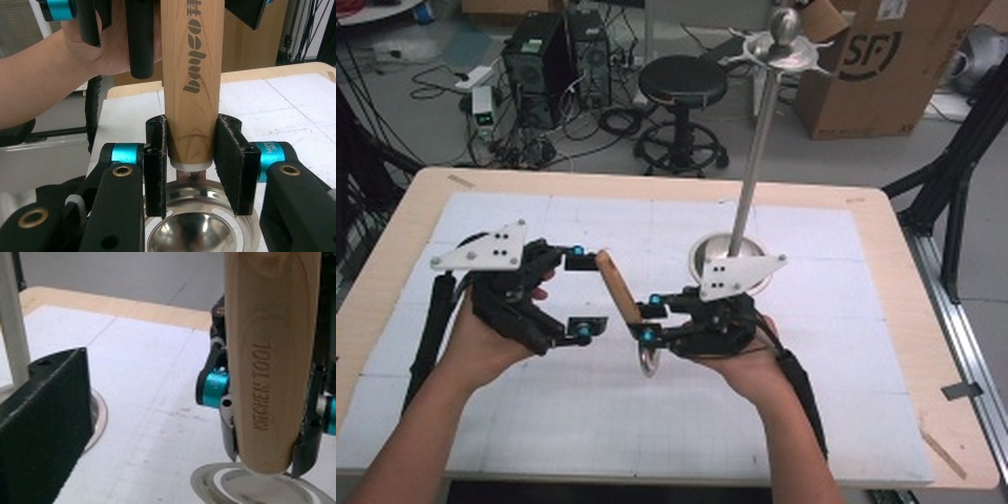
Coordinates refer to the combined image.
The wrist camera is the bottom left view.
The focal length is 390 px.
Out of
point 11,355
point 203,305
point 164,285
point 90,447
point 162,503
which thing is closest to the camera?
point 162,503

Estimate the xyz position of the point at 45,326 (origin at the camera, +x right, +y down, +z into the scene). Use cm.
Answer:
(-17.7, -7.6, 58.7)

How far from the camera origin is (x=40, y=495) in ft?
0.262

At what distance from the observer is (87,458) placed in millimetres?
378

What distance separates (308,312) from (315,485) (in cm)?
29.2

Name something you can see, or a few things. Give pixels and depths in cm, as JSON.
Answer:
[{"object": "handle", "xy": [272, 303], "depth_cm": 9.8}]

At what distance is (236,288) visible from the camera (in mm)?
101

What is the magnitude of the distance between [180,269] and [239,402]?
250.3cm

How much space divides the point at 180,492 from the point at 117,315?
0.384 metres

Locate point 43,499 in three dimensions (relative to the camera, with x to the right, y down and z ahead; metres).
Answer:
(-0.024, 0.024, 0.082)

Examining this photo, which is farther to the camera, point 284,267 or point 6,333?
point 6,333

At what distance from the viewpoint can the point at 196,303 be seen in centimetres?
207.7

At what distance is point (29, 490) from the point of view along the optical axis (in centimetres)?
7.6

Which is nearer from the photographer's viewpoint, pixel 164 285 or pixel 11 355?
pixel 11 355

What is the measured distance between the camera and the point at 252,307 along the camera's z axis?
0.101 m

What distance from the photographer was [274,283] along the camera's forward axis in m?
0.094

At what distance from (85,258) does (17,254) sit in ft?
4.337

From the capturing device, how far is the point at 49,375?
8.3 centimetres
